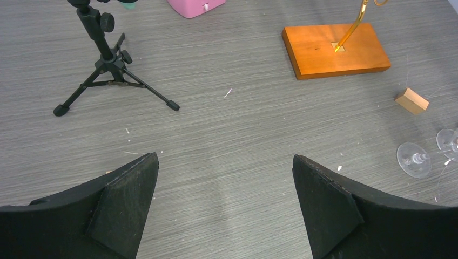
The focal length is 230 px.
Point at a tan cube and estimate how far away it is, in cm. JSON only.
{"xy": [411, 101], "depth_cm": 45.9}
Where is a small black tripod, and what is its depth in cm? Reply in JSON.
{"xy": [99, 24], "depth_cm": 28.0}
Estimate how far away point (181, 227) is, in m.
0.342
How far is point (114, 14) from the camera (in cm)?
46.3
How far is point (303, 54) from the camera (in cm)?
46.8
